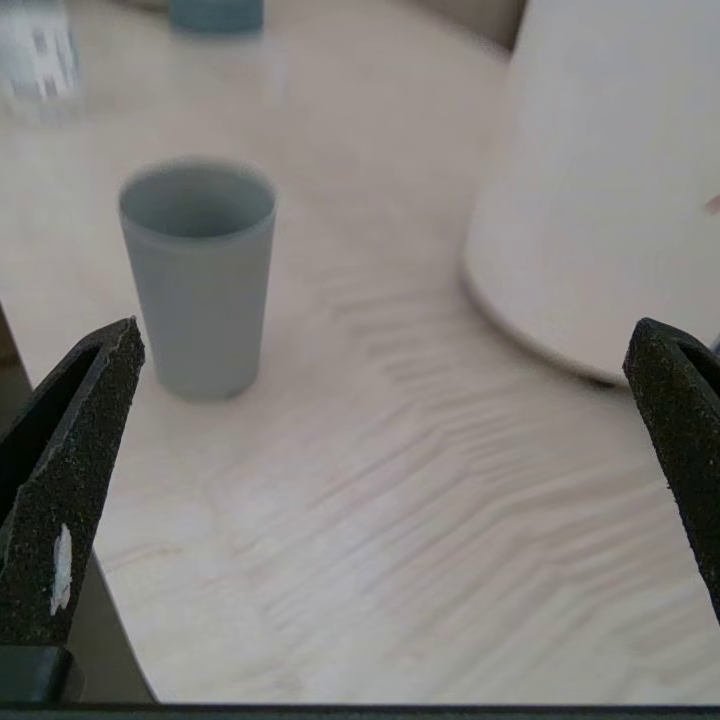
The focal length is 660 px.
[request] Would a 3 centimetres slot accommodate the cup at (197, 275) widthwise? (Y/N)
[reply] N
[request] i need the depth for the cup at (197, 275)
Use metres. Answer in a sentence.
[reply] The estimated depth of the cup at (197, 275) from the camera is 0.30 metres.
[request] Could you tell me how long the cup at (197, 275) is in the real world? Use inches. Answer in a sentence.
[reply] The actual length of the cup at (197, 275) is close to 5 inches.
